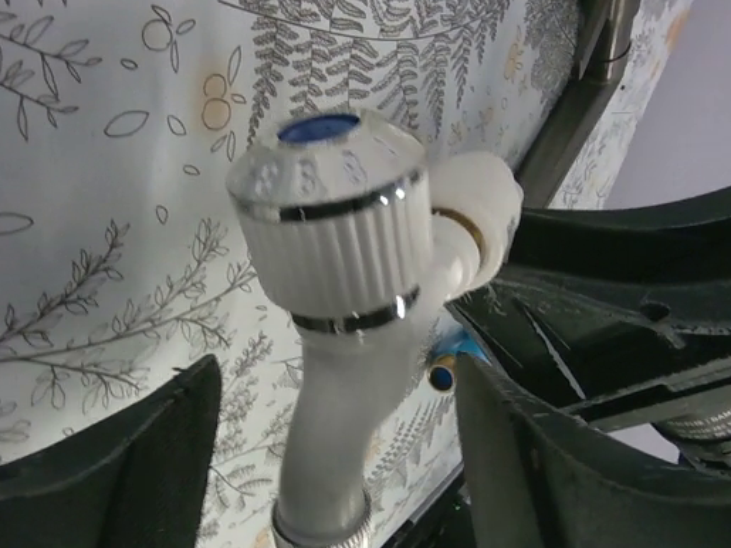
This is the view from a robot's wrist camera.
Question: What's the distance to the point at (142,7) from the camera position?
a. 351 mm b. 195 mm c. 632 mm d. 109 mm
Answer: d

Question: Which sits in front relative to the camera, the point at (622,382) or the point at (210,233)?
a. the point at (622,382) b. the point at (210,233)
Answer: b

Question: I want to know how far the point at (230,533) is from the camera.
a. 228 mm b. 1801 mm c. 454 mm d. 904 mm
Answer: a

